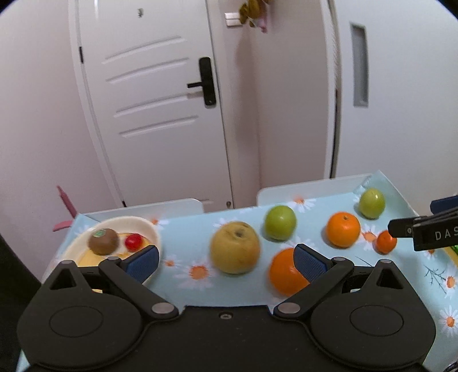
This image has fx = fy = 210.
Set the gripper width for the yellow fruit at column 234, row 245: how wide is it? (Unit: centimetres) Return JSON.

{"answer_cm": 6.5}

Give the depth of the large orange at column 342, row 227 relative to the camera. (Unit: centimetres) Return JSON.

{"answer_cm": 27.9}

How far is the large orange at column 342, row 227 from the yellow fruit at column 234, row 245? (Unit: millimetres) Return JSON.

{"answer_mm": 163}

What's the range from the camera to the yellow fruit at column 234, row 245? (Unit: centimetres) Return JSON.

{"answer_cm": 26.1}

